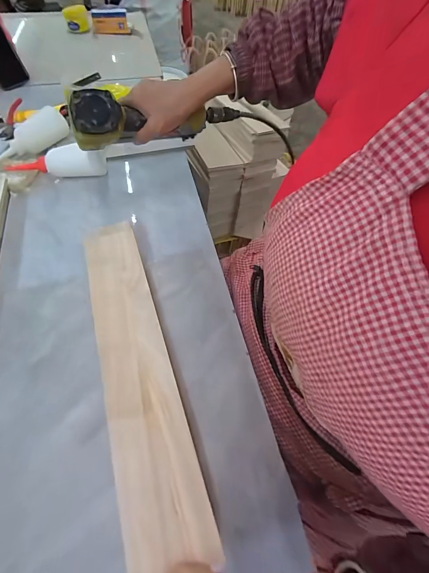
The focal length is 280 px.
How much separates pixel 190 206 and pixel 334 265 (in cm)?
35.4

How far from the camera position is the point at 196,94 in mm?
327

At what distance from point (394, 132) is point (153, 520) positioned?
0.865 feet

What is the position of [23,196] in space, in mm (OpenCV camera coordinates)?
(-348, -166, 458)

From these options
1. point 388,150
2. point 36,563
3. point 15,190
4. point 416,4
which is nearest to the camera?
point 388,150

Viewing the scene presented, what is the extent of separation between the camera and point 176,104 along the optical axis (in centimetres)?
33.5

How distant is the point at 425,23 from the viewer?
16.2 centimetres

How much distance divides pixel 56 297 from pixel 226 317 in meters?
0.230

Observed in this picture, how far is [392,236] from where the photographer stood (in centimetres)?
14.7

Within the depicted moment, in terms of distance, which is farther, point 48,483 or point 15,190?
point 15,190

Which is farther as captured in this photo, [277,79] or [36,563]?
[277,79]

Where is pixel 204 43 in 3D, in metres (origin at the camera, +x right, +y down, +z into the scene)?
(-0.074, -1.824, 1.835)

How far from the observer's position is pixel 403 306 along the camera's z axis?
0.148 meters

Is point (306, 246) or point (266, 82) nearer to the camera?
point (306, 246)

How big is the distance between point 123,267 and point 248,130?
52.7cm

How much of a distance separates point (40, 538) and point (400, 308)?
0.334 metres

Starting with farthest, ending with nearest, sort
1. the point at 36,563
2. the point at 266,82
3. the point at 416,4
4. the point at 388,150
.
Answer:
the point at 266,82 → the point at 36,563 → the point at 416,4 → the point at 388,150

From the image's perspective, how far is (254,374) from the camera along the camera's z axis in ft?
1.166

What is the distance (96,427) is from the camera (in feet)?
1.002

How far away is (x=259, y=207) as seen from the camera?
2.908 ft

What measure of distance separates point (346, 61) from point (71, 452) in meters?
0.446

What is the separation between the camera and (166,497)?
0.679 ft

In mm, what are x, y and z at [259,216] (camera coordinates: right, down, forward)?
(144, -242, 913)
